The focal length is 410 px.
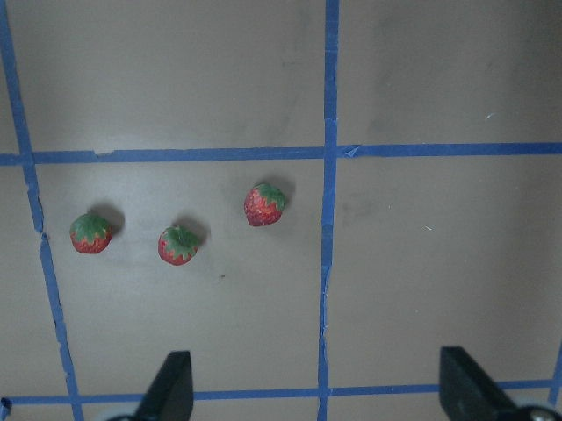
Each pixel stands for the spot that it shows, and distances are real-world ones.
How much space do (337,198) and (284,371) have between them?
0.177 metres

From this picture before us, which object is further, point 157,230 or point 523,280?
point 523,280

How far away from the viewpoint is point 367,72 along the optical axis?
1.018ft

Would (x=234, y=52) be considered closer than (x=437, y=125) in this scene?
Yes

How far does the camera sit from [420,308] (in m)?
0.374

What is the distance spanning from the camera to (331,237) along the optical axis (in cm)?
35.0

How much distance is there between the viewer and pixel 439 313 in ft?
1.234

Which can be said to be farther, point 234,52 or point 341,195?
point 341,195

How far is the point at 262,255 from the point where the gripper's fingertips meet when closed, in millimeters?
197

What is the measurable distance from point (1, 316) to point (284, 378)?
0.869 feet

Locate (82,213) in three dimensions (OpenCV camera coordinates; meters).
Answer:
(-0.165, 0.001, 0.338)

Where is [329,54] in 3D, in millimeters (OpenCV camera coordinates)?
(36, -118, 306)

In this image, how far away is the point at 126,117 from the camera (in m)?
0.315

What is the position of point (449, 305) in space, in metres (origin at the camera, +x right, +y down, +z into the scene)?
(0.153, 0.086, 0.374)

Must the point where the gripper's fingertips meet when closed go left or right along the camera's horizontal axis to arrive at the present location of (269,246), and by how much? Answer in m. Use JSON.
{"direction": "left", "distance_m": 0.024}

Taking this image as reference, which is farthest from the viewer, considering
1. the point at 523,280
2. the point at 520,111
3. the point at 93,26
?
the point at 523,280

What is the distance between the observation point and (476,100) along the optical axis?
0.319 m

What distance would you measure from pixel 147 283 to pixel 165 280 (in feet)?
0.055

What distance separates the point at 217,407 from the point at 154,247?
0.577 ft

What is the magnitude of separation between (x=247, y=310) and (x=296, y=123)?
0.563ft

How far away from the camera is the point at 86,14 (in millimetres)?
293

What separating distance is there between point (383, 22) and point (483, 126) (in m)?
0.115

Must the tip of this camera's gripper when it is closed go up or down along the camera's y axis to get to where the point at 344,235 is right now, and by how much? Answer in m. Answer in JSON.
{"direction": "up", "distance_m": 0.038}

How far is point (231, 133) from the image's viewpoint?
32.1 cm

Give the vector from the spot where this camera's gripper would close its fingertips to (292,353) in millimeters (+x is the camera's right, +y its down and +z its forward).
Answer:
(-2, 75, 224)

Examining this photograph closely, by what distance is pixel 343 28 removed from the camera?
300mm

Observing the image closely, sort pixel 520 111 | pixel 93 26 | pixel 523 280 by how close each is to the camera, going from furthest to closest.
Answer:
pixel 523 280
pixel 520 111
pixel 93 26
